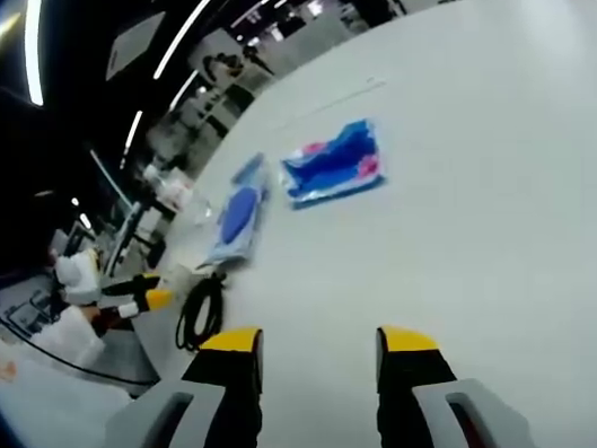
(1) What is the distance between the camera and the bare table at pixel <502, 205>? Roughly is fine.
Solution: Approximately 13 cm.
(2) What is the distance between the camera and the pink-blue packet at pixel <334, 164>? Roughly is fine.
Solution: Approximately 27 cm.
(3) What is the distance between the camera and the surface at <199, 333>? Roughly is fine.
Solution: Approximately 29 cm.
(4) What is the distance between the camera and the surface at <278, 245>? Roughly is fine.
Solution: Approximately 28 cm.
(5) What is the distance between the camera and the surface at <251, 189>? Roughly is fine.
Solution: Approximately 39 cm.
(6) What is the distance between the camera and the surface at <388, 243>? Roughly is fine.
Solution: Approximately 18 cm.
